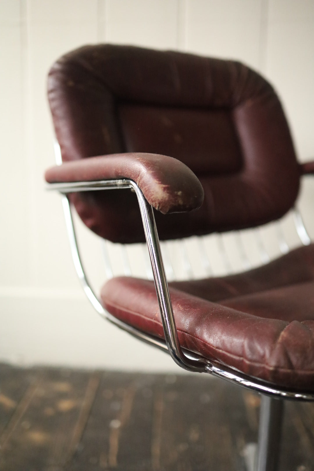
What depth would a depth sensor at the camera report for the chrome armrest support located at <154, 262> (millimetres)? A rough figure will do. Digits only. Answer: 731
